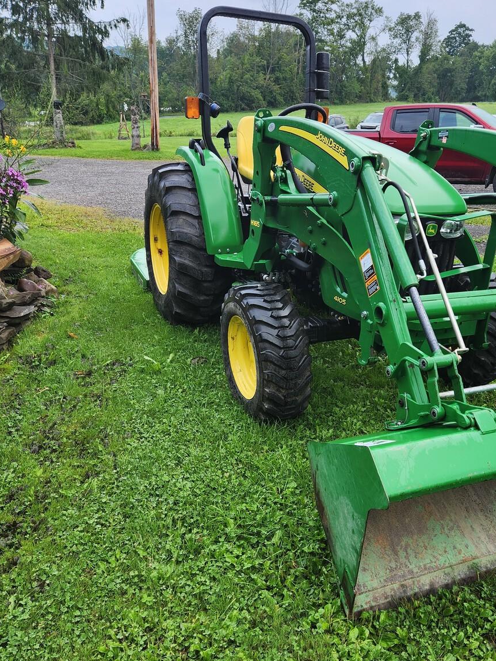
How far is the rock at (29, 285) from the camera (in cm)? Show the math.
Endpoints: (17, 283), (41, 289)
Actual span ≈ 23.5 cm
Apparent span = √((41 − 17)² + (289 − 283)²) = 25 px
Focal length ≈ 590 px
Depth = focal length × actual span ÷ apparent span = 590 × 23.5 ÷ 25 = 554.6 cm
